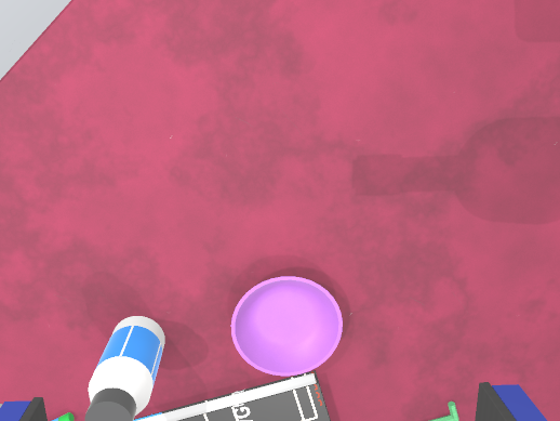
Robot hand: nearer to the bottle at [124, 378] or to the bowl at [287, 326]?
bottle
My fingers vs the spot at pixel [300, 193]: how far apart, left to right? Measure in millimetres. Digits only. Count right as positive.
36
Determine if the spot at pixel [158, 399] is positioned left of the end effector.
yes
